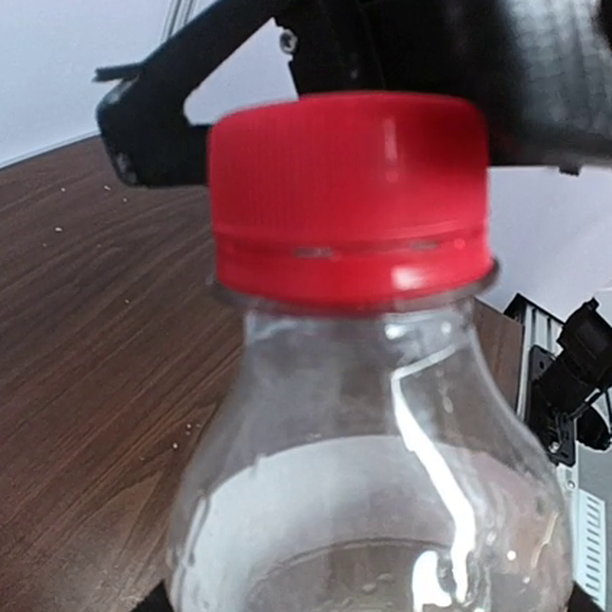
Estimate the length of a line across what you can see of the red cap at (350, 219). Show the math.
Real size ≈ 2.5 cm
Edge pixels: (345, 94), (355, 305)
Size in the image = √((355 - 345)² + (305 - 94)²) = 211 px
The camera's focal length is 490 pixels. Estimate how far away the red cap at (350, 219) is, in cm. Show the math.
Depth = focal length · real size / size in the image = 490 · 2.5 / 211 = 5.8 cm
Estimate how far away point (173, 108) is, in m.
0.072
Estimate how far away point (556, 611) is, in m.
0.061
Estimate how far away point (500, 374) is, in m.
0.574
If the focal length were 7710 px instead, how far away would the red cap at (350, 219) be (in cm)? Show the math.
Depth = focal length · real size / size in the image = 7710 · 2.5 / 211 = 91.4 cm
